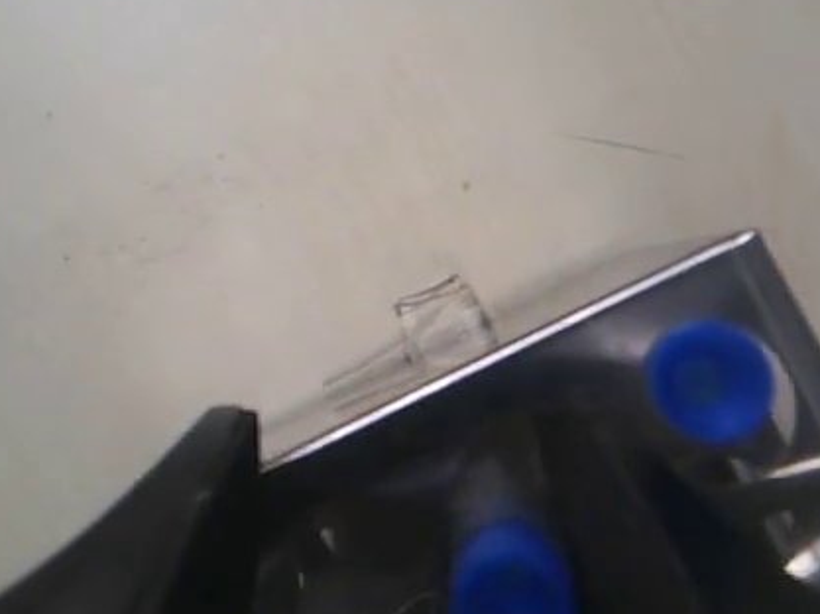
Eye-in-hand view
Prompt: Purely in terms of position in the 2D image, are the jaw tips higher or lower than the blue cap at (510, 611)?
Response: higher

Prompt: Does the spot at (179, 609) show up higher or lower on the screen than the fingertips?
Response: lower

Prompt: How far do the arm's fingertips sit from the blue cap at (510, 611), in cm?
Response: 3.3 cm

